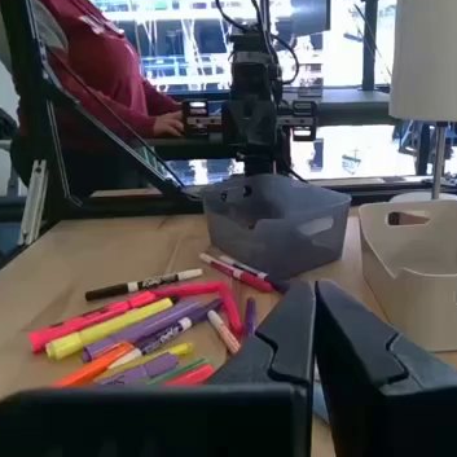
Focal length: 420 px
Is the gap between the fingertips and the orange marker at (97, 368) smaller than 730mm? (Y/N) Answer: Y
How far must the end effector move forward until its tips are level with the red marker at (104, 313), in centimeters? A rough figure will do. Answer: 27
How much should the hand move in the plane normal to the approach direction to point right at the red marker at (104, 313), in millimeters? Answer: 185 to the left / 177 down
